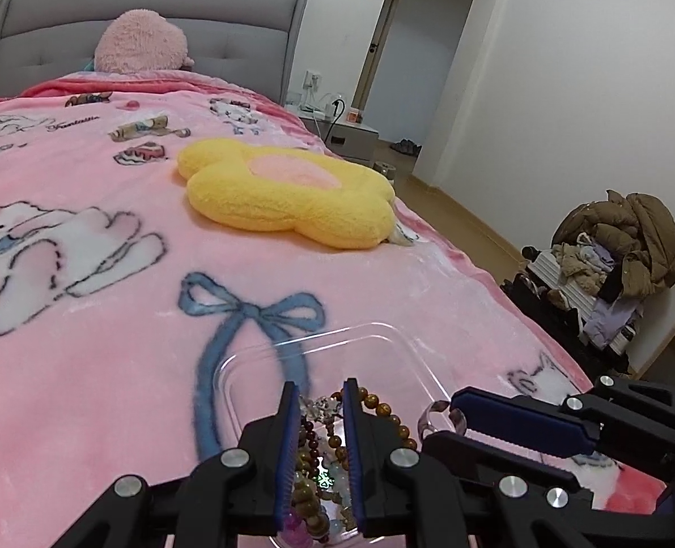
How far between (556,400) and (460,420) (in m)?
0.231

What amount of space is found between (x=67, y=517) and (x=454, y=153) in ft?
9.116

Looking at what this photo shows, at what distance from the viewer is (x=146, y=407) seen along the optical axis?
0.559 feet

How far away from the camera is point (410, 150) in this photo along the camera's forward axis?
3.624 metres

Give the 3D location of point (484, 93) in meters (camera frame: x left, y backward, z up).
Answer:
(-1.057, -2.123, 1.332)

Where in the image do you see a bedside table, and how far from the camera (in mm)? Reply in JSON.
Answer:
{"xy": [347, 131], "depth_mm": 1635}

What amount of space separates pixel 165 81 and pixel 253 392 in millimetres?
1346

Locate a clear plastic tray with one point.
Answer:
[387, 340]

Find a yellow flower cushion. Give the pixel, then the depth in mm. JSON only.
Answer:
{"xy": [285, 196], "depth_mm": 382}

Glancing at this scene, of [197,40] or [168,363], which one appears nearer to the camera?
[168,363]

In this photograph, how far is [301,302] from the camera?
0.295 meters

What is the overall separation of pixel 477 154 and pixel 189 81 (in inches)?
76.03

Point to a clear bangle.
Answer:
(435, 416)

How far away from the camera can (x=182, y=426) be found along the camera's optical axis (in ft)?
0.556

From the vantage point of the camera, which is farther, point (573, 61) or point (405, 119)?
point (405, 119)

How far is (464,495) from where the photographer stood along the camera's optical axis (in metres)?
0.065

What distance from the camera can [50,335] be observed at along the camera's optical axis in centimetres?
18.0

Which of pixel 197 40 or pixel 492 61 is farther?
pixel 492 61

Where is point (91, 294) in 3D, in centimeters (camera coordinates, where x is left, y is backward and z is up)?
(19.3, -22.6, -1.1)

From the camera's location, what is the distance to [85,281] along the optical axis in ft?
0.775

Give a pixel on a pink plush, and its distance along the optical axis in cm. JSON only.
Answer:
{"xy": [140, 43], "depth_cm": 101.7}

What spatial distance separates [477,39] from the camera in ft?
6.520
